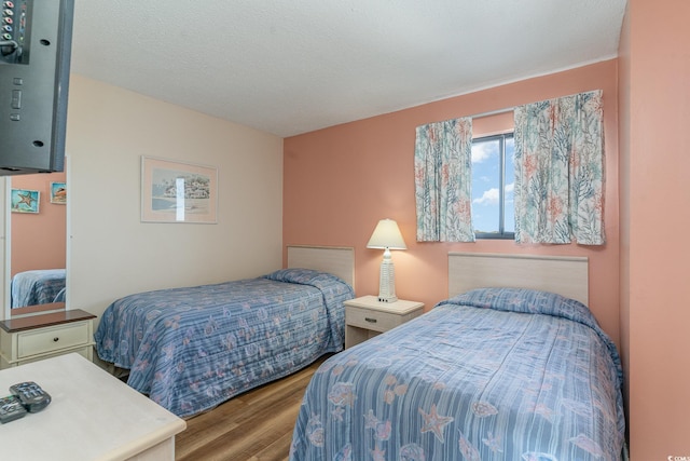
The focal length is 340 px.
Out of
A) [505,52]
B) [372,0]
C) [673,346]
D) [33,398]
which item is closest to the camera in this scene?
[33,398]

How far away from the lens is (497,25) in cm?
201

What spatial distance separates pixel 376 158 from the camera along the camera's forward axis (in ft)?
11.6

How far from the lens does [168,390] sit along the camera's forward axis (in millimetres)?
2127

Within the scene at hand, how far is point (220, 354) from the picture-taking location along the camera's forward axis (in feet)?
7.96

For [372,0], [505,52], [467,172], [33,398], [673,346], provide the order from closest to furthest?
[33,398]
[673,346]
[372,0]
[505,52]
[467,172]

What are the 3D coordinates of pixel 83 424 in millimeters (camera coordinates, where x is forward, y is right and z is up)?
(865, -665, -494)

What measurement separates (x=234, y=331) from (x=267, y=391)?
0.57 metres

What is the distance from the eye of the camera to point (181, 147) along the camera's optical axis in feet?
11.0

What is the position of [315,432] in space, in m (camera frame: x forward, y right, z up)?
(1.48, -0.13, -0.88)

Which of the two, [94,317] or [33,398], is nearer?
[33,398]

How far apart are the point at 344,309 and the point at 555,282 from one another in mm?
1863

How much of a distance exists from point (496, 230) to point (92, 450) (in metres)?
2.84

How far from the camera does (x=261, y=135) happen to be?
4.13m

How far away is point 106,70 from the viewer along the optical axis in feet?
8.45

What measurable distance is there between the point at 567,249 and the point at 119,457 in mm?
2766

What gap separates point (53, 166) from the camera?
70cm

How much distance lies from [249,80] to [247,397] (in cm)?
247

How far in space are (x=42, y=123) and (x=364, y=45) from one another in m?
1.99

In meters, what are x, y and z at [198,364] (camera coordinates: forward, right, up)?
(2.31, -0.99, -0.91)

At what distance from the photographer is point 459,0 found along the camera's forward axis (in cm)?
179

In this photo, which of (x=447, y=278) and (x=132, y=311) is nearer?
(x=132, y=311)

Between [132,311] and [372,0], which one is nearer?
[372,0]
